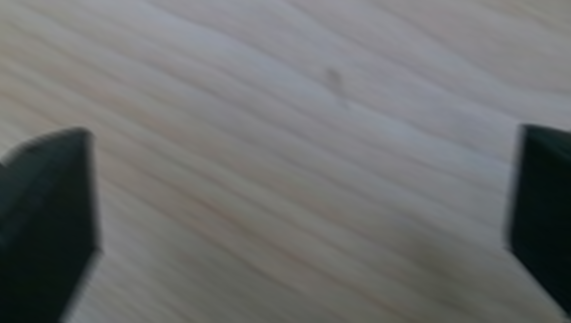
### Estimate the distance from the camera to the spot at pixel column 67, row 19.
5.3 inches

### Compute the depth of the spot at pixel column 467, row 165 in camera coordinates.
5.0 inches

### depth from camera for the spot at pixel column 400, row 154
5.1 inches

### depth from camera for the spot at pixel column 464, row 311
4.7 inches

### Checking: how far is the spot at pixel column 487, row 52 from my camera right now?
5.3 inches

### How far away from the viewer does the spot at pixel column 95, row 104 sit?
5.1 inches

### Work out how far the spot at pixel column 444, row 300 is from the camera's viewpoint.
4.7 inches

